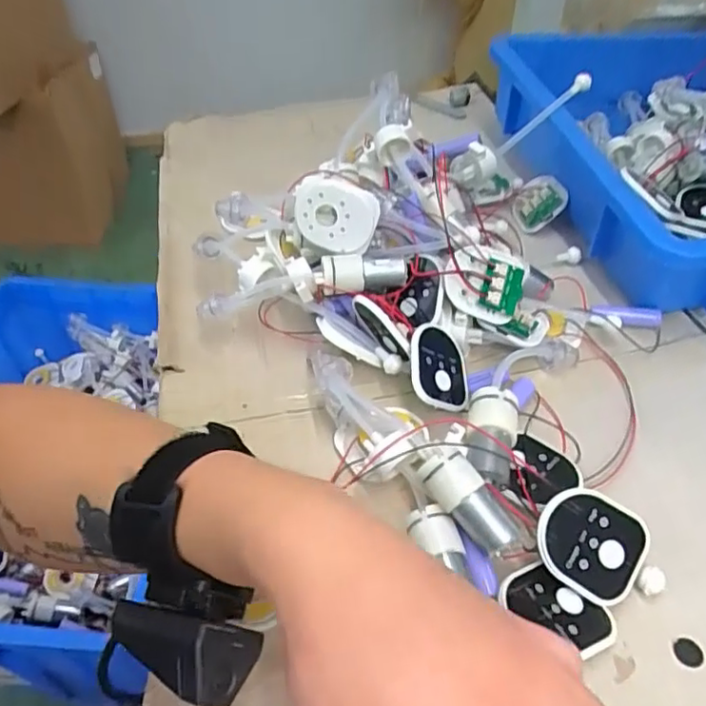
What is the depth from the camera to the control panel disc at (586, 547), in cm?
31.1
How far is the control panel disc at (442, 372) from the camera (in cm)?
39.3
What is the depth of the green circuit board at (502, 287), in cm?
41.7
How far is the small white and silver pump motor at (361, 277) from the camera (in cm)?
41.9
